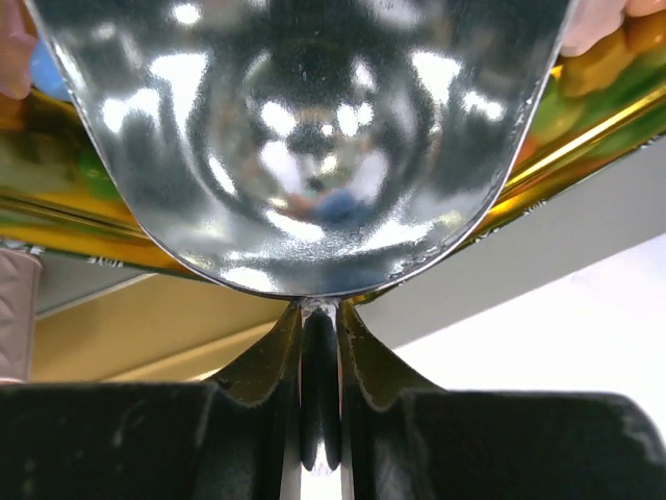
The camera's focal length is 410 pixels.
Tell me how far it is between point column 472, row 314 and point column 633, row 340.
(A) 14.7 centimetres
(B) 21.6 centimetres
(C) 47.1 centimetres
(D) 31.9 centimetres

A

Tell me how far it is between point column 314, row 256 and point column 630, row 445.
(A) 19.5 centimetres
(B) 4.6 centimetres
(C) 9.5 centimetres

C

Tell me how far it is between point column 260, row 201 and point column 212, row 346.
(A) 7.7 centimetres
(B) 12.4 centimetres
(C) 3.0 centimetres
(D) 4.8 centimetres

A

